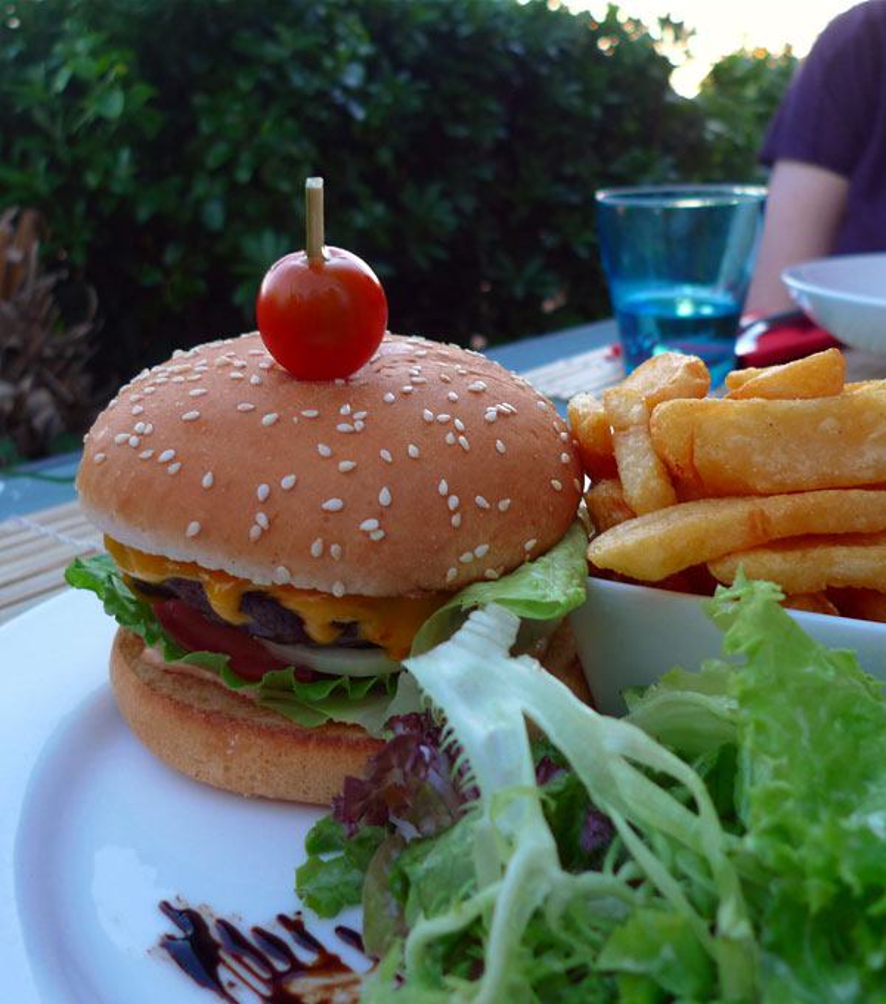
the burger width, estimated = 0.120 m
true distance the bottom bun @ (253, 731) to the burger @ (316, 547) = 0.049 m
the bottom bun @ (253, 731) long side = 0.110 m
